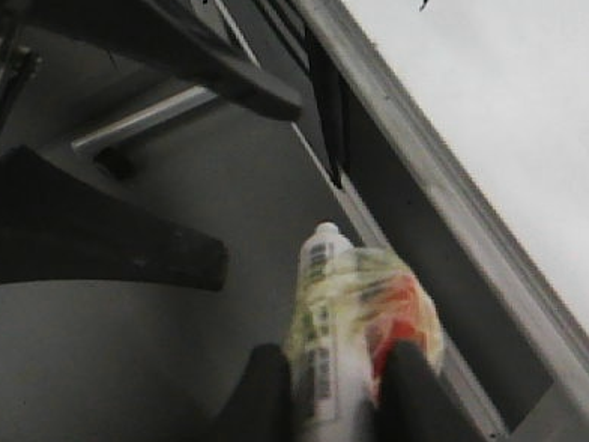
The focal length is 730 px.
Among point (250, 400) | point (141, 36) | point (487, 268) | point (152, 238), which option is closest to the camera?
point (250, 400)

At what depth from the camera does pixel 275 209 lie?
4.293 ft

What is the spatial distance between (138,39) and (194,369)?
1.118 meters

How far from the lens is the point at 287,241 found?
1.284 meters

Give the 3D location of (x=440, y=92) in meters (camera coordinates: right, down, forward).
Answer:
(0.058, -0.051, 0.288)

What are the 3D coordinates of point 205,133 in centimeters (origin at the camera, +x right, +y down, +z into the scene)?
(-16.7, -16.5, 138.8)

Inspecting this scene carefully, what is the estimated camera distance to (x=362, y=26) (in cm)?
31.8

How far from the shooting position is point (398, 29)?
0.303 m

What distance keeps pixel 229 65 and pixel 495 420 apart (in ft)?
1.715

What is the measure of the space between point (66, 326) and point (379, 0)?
1115 millimetres

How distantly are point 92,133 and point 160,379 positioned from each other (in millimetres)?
454

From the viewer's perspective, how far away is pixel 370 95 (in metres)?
0.311

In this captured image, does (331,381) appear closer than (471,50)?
Yes

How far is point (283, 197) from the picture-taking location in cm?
131.0

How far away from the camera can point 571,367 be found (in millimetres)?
246

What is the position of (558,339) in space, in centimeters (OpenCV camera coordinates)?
(9.1, 4.1, 25.1)

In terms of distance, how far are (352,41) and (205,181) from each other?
3.461 feet

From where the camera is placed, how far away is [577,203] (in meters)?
0.247

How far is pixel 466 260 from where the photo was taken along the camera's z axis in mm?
283

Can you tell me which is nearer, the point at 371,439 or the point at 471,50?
the point at 371,439

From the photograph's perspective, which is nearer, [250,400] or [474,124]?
[250,400]

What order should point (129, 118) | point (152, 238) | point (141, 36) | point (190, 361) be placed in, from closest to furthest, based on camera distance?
point (141, 36), point (152, 238), point (190, 361), point (129, 118)

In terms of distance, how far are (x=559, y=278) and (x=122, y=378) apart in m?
1.099
